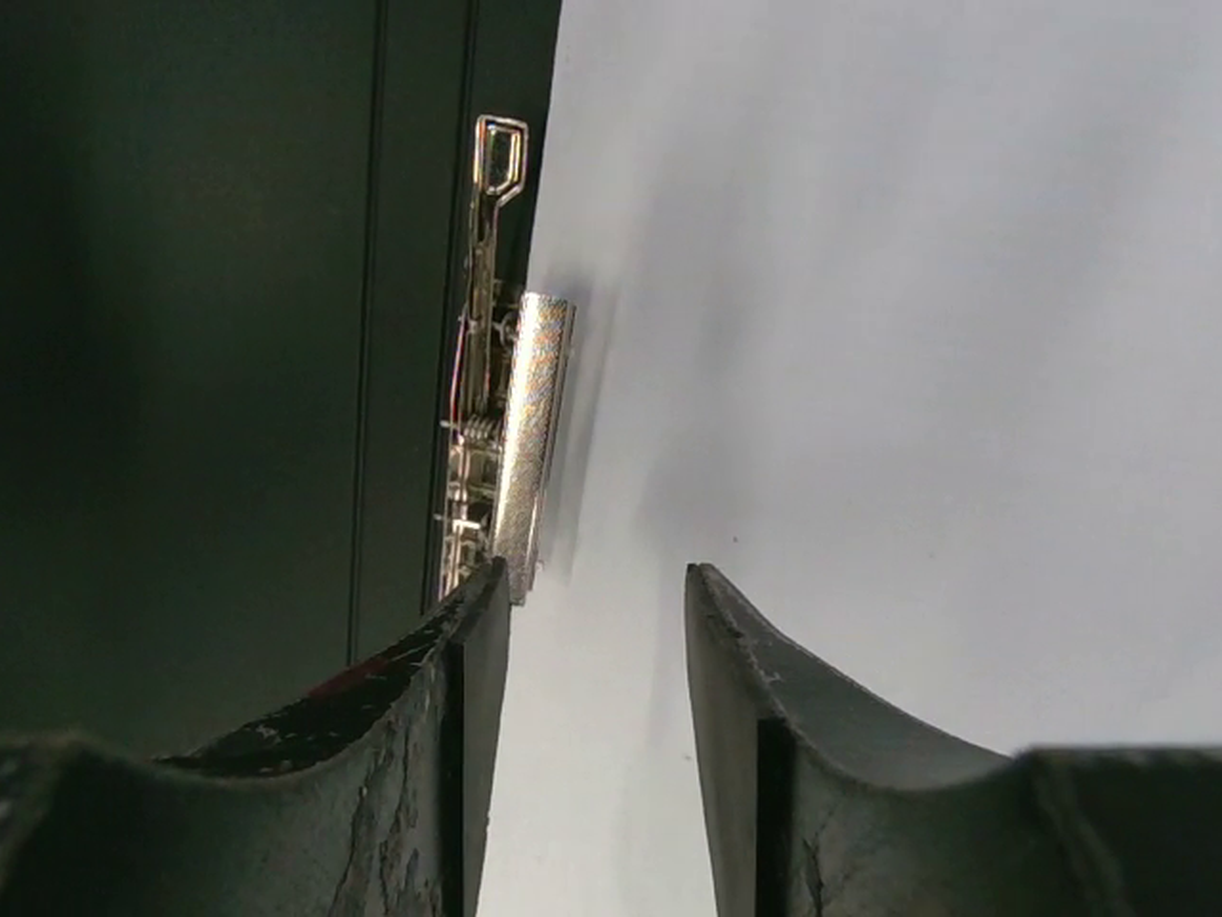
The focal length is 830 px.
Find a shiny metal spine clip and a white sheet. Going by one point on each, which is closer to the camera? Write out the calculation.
Shiny metal spine clip: pixel (501, 511), depth ~ 18.8 cm
White sheet: pixel (984, 249), depth ~ 16.3 cm
Depths: 16.3 < 18.8
Answer: white sheet
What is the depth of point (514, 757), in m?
0.22
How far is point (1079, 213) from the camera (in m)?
0.16
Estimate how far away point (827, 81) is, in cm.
15.9
